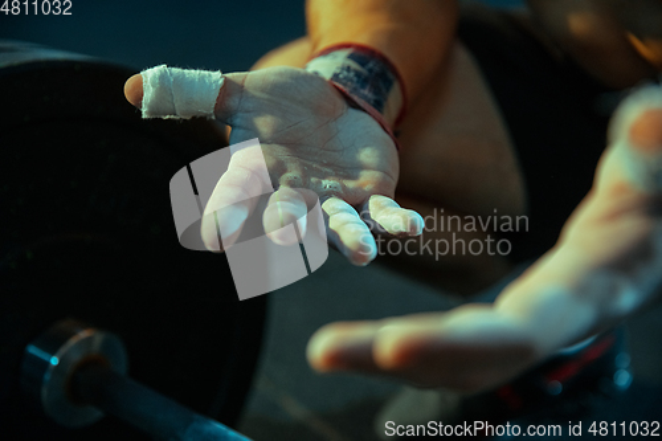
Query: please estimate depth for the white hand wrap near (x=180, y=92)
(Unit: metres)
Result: 0.337 metres
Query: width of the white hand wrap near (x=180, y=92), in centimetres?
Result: 2.4 centimetres
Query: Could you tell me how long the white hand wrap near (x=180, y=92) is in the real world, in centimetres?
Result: 3.8 centimetres
